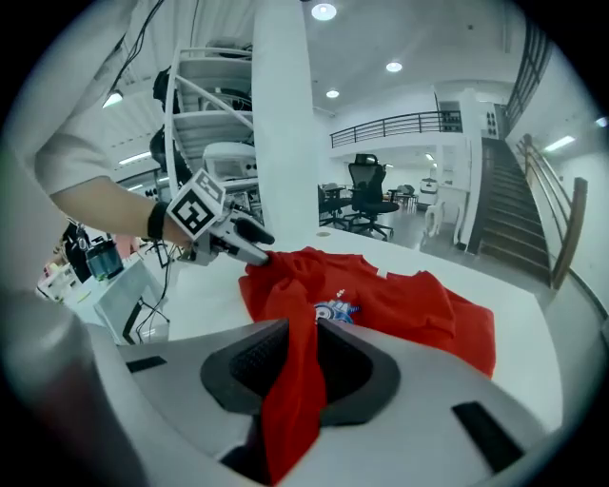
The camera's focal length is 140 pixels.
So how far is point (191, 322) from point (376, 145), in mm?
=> 6968
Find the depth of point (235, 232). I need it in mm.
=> 239
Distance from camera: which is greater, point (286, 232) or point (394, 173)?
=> point (394, 173)
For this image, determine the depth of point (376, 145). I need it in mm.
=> 4685
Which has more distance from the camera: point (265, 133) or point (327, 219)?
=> point (327, 219)
